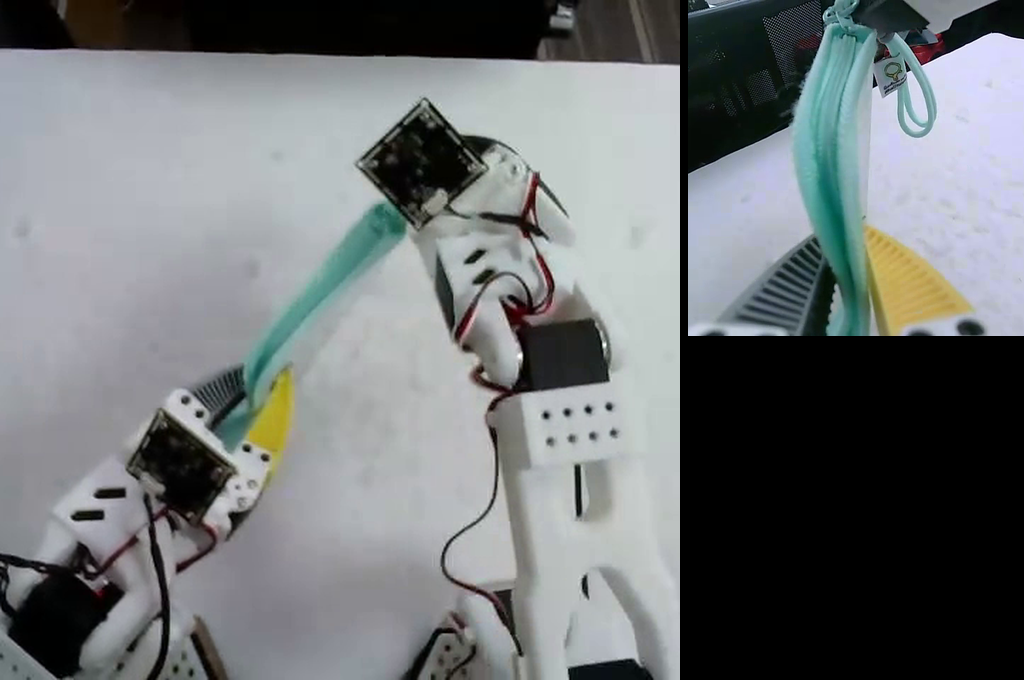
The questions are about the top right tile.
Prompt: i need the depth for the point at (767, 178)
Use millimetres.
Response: 418

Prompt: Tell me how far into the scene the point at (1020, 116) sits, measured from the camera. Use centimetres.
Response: 42.3

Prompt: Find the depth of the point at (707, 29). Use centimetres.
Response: 49.4

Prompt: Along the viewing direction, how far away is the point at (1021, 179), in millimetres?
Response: 334

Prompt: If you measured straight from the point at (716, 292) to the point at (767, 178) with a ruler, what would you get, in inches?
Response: 6.3

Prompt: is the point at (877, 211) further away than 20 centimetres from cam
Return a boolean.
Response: true

